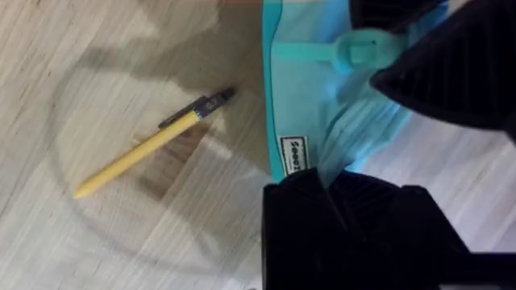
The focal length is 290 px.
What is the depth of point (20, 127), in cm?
21.6
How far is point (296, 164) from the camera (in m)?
0.191
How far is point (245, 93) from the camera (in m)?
0.240
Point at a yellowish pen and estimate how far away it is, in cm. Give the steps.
Position in the image: (189, 116)
Opposite edges: (74, 193), (230, 88)
Size in the image = sqrt((230 - 74)^2 + (193 - 88)^2) = 188 px
Actual size: about 14.6 cm
Distance = focal length * actual size / size in the image = 290 * 14.6 / 188 = 22.5 cm
